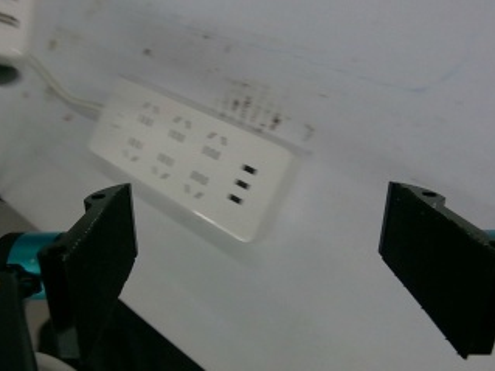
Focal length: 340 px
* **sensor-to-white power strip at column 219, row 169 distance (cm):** 29.9
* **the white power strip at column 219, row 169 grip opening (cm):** 8.3
